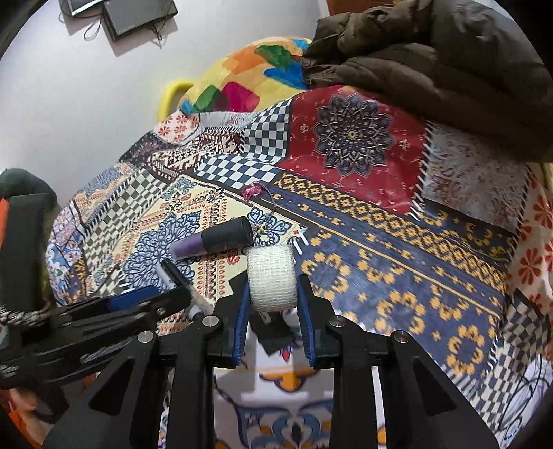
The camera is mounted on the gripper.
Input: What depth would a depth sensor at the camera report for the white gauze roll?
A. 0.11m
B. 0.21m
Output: A.
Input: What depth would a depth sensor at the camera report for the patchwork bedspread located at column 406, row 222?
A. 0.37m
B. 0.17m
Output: B.
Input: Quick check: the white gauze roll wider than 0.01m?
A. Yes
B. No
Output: A.
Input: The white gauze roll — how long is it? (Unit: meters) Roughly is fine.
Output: 0.03m
